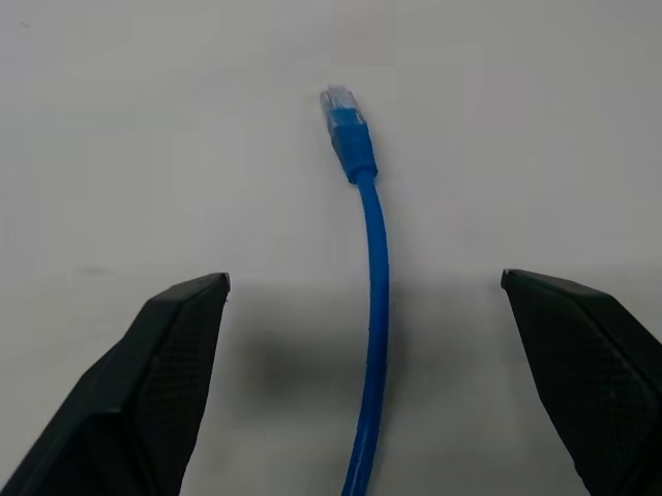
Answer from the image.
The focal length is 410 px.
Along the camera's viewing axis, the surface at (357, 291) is 4.3 inches out.
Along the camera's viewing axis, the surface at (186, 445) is 2.8 inches out.
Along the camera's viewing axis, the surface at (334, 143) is 5.1 inches out.
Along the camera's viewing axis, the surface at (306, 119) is 5.5 inches out.
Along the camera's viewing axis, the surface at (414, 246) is 4.6 inches out.
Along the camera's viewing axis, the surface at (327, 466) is 3.6 inches out.
